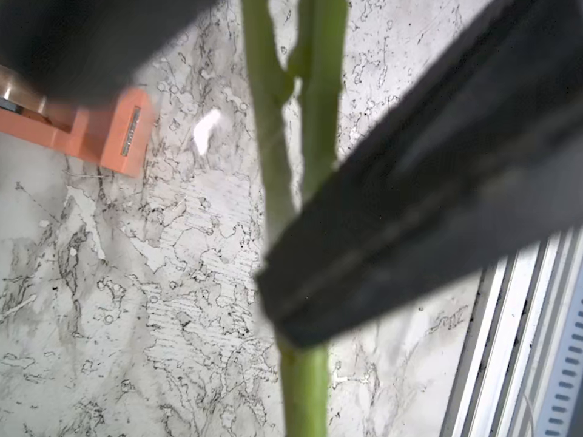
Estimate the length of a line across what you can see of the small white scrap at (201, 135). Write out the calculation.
Actual size ≈ 3.1 cm
Opposite edges: (194, 151), (214, 108)
Apparent size = √((214 − 194)² + (151 − 108)²) = 47 px
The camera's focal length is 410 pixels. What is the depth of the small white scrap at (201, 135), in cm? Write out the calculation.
Distance = focal length × actual size ÷ apparent size = 410 × 3.1 ÷ 47 = 27.0 cm
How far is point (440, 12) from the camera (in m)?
0.318
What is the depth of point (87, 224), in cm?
26.3
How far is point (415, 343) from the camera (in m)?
0.335
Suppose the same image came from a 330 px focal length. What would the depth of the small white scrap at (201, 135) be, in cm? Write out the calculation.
Distance = focal length × actual size ÷ apparent size = 330 × 3.1 ÷ 47 = 21.8 cm
